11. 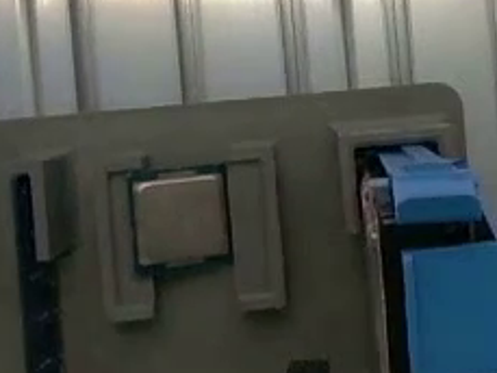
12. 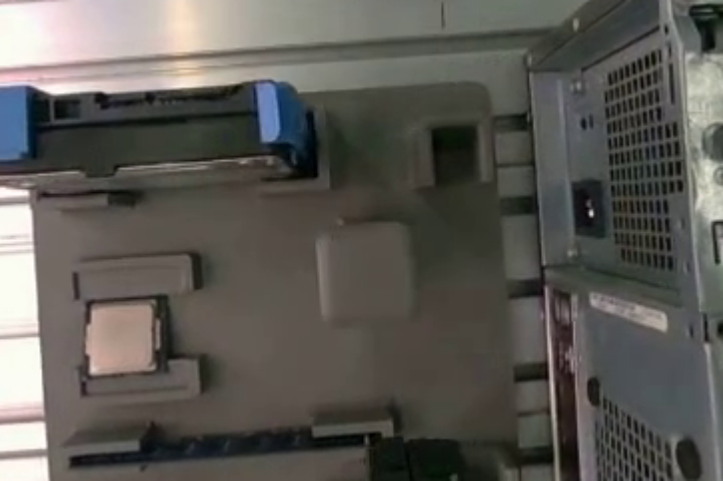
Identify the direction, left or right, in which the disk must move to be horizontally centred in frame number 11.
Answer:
Left.
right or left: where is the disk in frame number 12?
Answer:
Left.
